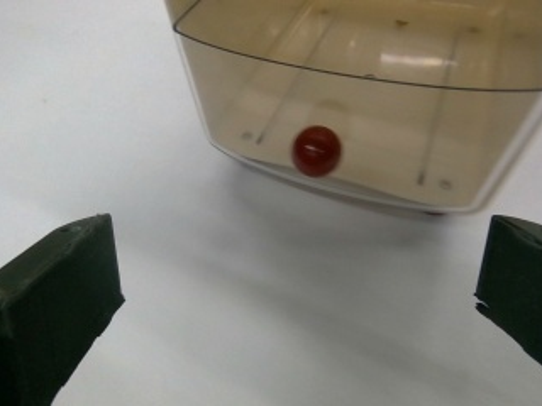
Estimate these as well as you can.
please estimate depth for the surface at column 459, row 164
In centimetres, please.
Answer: That's 17.9 centimetres.
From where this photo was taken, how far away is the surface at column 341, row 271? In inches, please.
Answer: Roughly 6.2 inches.
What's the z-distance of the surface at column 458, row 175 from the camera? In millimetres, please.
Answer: Estimated at 176 millimetres.
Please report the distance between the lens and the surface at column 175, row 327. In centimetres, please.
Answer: Estimated at 15.1 centimetres.
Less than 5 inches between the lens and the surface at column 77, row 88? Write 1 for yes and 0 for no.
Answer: 0
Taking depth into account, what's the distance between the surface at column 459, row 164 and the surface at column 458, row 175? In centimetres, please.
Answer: Roughly 0.6 centimetres in a straight line.
